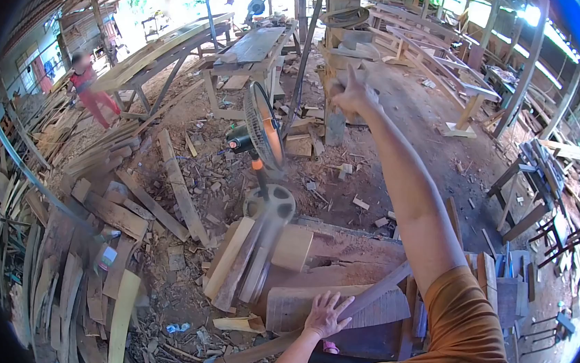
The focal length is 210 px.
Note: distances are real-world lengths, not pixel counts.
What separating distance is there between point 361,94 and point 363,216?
1.239 meters

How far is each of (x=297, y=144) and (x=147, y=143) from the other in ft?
5.433

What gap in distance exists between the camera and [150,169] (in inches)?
71.11

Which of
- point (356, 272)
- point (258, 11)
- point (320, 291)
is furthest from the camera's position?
point (258, 11)

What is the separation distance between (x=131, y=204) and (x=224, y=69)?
4.626 feet

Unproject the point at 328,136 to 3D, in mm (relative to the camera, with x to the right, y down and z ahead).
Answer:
(334, -384, 1789)

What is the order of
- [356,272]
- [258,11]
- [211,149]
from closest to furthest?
[356,272]
[211,149]
[258,11]

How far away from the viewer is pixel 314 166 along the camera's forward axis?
1.739m

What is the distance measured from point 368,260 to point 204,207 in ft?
4.514

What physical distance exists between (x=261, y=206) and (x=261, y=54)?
4.026ft

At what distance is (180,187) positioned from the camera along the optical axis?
1.611 meters

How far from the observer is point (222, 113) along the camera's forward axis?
2121mm

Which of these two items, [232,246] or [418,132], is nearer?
[232,246]

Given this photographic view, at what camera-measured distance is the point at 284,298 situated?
56.9 centimetres

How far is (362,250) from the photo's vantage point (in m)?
0.711

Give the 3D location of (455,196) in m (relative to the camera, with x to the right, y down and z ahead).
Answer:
(1.492, 0.146, 1.498)

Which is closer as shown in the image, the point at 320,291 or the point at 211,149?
the point at 320,291

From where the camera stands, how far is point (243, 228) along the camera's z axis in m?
0.763

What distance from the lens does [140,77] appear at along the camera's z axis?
1.711 metres

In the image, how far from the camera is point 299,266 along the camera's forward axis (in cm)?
68.6

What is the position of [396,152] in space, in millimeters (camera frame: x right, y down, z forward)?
(161, -44, 292)

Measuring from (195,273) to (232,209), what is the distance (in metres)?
0.581

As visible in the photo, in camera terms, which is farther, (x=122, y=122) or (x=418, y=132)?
(x=122, y=122)
